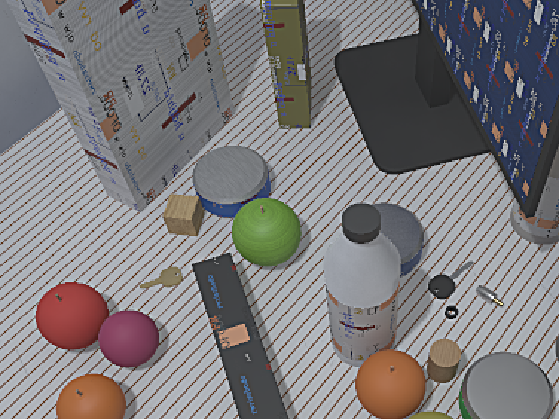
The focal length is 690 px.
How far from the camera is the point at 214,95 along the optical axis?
0.85 m

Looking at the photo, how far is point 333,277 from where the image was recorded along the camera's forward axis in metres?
0.57

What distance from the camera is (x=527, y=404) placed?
596 millimetres

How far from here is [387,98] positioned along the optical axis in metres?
0.89

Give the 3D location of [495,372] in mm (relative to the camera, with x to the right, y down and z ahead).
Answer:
(203, 152, 619)

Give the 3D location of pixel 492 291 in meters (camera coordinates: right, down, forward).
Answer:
(0.223, 0.085, 0.699)

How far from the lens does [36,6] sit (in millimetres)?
620

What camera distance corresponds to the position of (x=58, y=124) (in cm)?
92.6

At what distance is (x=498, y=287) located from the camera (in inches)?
28.10

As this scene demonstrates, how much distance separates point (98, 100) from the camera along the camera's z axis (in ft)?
2.31

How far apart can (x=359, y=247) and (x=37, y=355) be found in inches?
14.81

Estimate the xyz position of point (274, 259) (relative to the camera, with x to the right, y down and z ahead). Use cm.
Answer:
(-0.4, 5.3, 72.5)

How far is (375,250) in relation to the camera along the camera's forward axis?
1.799 ft
